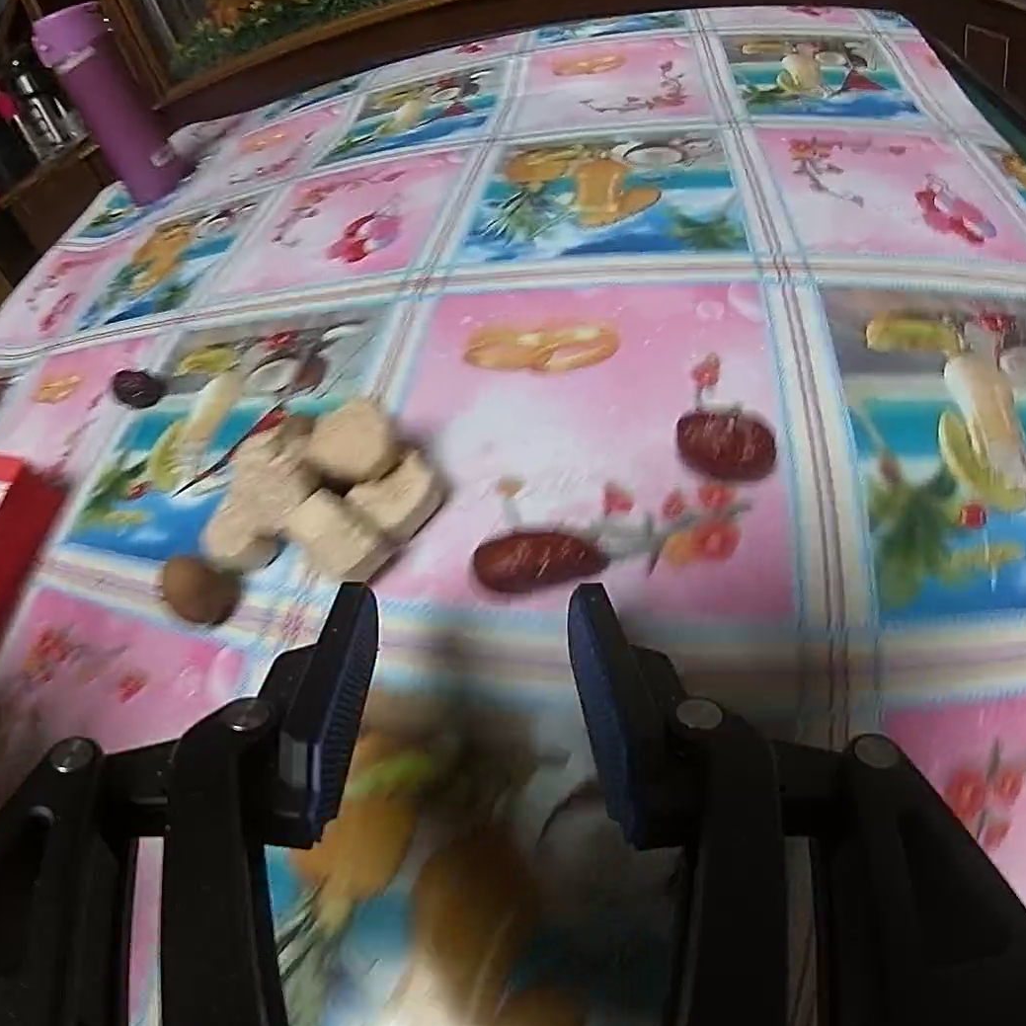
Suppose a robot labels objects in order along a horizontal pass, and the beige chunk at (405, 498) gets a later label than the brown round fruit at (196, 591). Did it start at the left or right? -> left
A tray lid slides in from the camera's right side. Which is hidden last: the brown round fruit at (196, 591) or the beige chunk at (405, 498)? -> the brown round fruit
